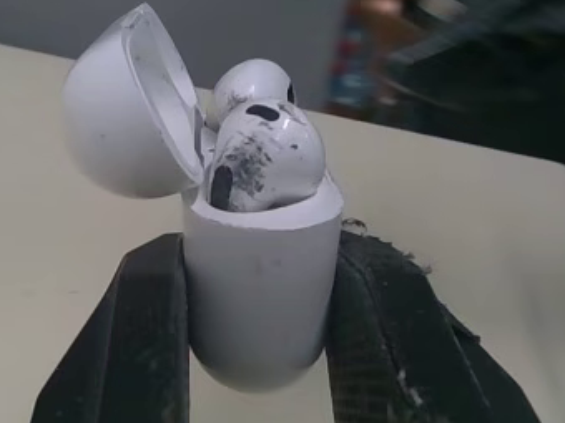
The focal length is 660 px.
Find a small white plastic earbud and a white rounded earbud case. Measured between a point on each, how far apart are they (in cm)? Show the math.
Small white plastic earbud: pixel (270, 160), depth ≈ 7.6 cm
White rounded earbud case: pixel (258, 266), depth ≈ 7.5 cm
Difference across the image ≈ 1.2 cm
Depth difference = 7.6 - 7.5 = 0.1 cm
Total distance = √(difference across the image² + depth difference²) = √(1.2² + 0.1²) = 1.2 cm
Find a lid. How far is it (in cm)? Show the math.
Pixel: (132, 116)
Edge pixels: (96, 41), (168, 194)
Size in the image = √((168 - 96)² + (194 - 41)²) = 169 px
Physical size ≈ 2.0 cm
Depth = focal length × physical size / size in the image = 660 × 2.0 / 169 = 7.8 cm
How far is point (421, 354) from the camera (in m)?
0.07
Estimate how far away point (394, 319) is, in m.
0.07
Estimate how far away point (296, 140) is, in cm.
7.7
